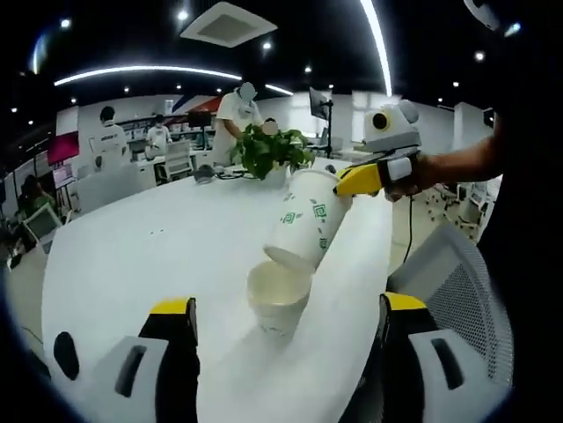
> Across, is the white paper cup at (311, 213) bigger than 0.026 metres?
yep
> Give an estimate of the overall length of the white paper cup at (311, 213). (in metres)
~0.094 metres
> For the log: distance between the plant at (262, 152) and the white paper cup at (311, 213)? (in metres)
~0.658 metres
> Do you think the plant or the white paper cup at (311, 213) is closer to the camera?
the white paper cup
